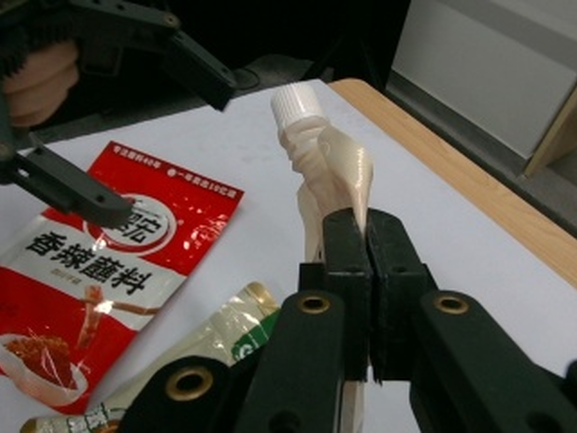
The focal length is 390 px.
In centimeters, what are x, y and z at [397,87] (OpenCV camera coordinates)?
(50.1, -59.1, 175.3)

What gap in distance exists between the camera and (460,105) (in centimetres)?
151.6

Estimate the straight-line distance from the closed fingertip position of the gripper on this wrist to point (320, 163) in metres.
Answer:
0.029

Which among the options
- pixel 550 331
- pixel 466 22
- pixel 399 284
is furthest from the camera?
pixel 466 22

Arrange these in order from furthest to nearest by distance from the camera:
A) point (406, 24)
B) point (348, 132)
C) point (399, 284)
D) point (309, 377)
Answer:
1. point (406, 24)
2. point (348, 132)
3. point (399, 284)
4. point (309, 377)

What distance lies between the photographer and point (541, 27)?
3.781ft

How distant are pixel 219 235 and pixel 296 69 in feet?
5.183

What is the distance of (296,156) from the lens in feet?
0.443

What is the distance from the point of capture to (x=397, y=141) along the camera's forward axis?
0.520 meters

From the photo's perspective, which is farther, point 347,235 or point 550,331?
point 550,331

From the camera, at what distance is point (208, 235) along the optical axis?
14.40 inches

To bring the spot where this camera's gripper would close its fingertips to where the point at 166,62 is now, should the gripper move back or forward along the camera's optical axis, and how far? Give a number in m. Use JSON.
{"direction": "forward", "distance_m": 0.110}

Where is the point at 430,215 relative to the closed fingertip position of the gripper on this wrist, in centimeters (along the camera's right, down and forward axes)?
(13.1, -0.7, 29.2)

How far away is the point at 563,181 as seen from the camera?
139.7 centimetres

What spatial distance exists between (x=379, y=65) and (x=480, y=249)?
128.4cm

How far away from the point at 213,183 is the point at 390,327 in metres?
0.336

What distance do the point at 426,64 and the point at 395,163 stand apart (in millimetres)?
1324

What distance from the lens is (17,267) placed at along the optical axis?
32.5 cm

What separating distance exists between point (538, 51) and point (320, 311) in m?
1.487

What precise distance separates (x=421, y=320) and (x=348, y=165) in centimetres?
5.0

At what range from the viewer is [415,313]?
0.234 feet

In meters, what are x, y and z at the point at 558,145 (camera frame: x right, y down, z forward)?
(1.000, -0.265, 1.361)

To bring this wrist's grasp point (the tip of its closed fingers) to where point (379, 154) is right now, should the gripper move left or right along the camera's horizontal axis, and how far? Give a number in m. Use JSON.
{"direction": "right", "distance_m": 0.092}

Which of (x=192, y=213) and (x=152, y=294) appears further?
(x=192, y=213)

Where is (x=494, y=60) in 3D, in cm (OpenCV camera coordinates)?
(73.4, -55.6, 132.4)

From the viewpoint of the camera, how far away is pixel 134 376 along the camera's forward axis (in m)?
0.285

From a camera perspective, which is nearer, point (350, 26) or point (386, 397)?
point (386, 397)
